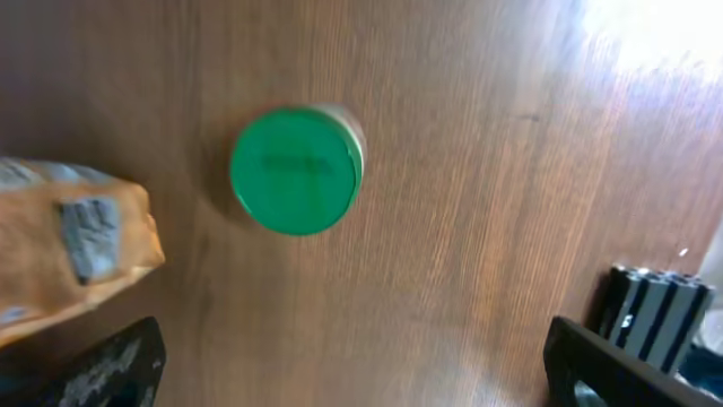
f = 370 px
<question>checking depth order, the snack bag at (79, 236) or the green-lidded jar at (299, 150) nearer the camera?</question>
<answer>green-lidded jar</answer>
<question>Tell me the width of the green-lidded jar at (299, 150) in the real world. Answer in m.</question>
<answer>0.068</answer>
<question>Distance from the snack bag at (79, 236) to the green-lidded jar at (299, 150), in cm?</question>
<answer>16.4</answer>
